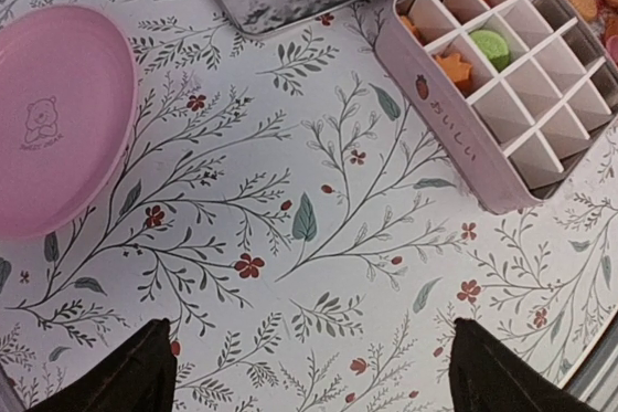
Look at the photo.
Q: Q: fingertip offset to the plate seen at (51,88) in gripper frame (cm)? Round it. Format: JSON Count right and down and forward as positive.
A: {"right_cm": -22, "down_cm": -2, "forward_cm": 19}
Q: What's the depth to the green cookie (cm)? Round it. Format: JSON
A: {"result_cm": 27}
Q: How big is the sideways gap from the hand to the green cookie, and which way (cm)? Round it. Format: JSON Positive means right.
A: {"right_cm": 14}
